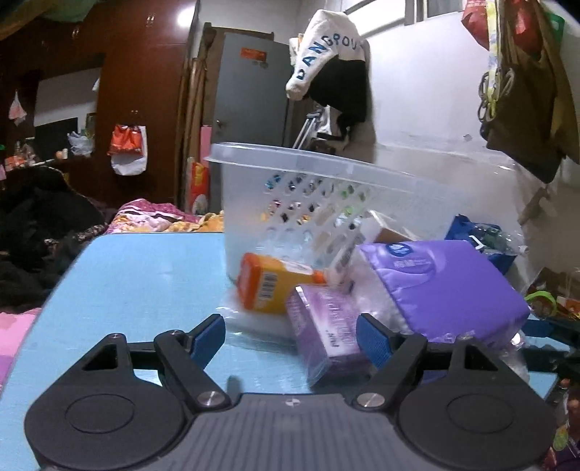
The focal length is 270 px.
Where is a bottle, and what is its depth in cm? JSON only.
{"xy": [266, 280], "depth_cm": 19.9}
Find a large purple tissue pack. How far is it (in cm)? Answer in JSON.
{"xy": [438, 290], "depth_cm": 14.5}
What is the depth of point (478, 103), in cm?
66.9
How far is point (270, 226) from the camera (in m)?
0.23
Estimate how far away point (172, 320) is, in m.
0.20
